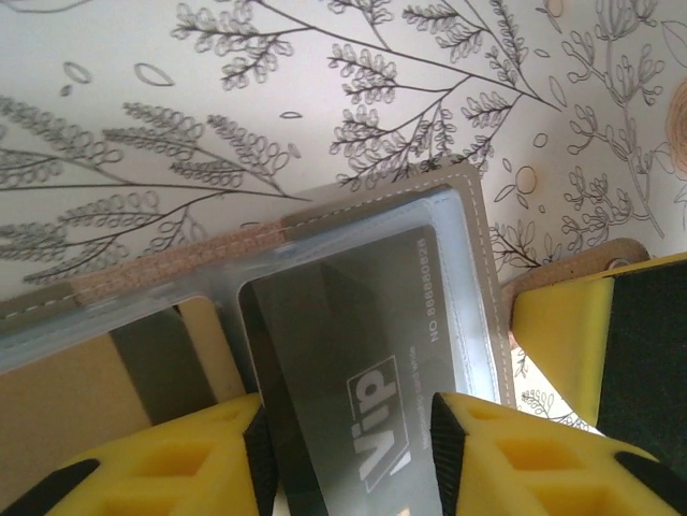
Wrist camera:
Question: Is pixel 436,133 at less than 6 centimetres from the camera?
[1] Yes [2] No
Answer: 2

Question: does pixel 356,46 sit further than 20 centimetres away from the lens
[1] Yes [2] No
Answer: 2

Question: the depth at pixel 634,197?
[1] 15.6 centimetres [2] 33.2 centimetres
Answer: 1

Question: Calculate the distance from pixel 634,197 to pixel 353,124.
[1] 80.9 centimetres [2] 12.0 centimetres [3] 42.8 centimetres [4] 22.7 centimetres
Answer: 2

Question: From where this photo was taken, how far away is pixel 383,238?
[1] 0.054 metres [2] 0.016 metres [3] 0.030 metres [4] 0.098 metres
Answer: 4

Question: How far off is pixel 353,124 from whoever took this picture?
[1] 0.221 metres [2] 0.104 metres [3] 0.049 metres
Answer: 2

